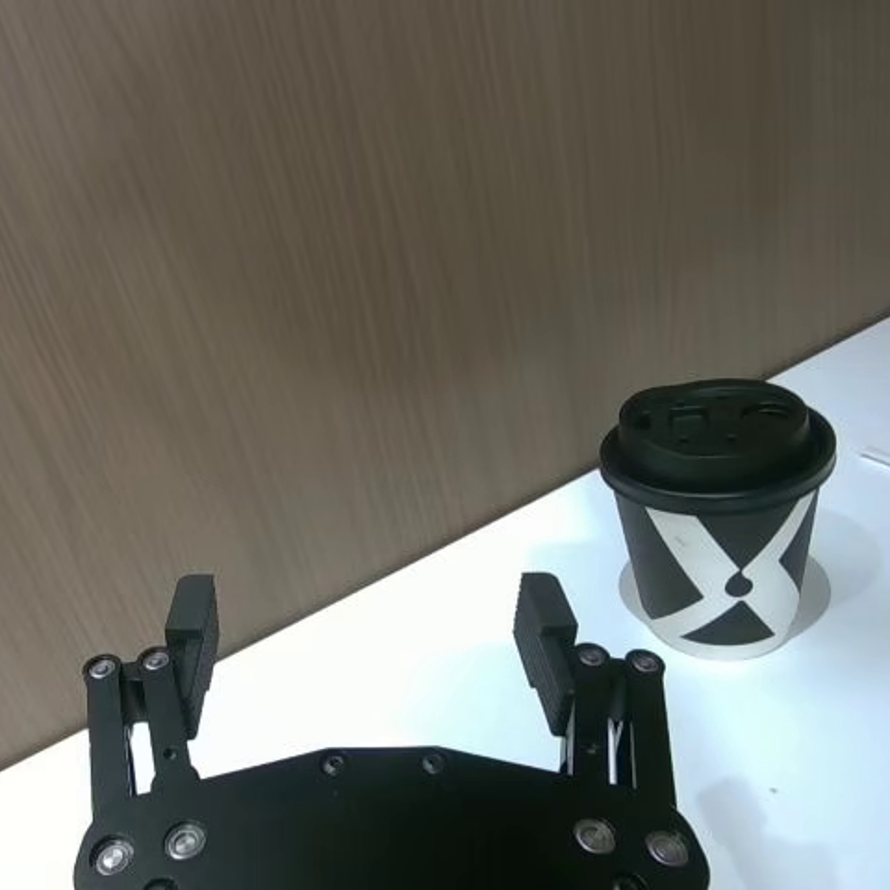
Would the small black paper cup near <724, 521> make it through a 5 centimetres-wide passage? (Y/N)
N
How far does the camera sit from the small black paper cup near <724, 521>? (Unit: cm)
28.1
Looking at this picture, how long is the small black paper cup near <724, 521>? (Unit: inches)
4.8
